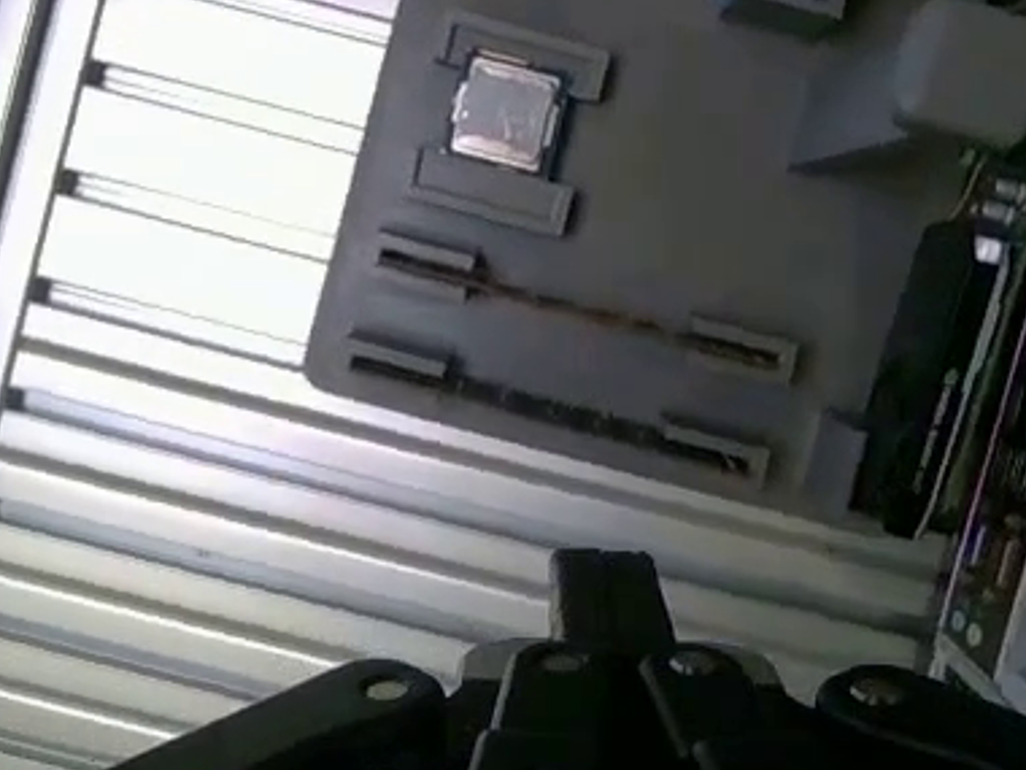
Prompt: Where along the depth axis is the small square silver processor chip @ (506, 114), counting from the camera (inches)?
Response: Depth: 13.9 inches.

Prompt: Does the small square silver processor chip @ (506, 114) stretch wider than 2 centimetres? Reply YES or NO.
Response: YES

